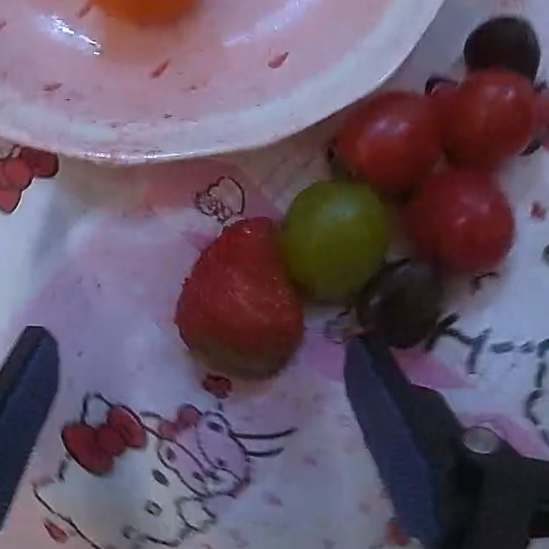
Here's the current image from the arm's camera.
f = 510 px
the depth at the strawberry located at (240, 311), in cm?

12.2

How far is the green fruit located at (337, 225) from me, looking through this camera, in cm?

13.1

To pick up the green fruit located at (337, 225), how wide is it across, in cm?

3.0

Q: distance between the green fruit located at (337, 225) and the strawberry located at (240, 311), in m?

0.035

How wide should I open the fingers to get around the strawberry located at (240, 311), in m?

0.030

